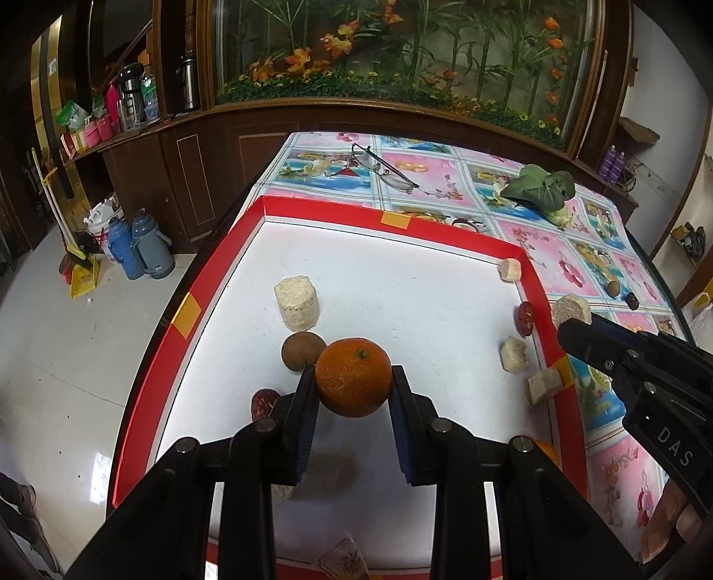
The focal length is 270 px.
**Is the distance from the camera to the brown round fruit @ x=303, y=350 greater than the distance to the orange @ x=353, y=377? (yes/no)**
yes

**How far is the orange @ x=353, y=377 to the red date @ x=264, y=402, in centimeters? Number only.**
5.2

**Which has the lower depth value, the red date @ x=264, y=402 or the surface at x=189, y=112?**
red date @ x=264, y=402

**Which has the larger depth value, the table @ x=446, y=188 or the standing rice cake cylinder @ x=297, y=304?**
table

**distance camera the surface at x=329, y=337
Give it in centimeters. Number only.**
16.5

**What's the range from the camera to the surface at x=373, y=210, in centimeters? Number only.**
21.9

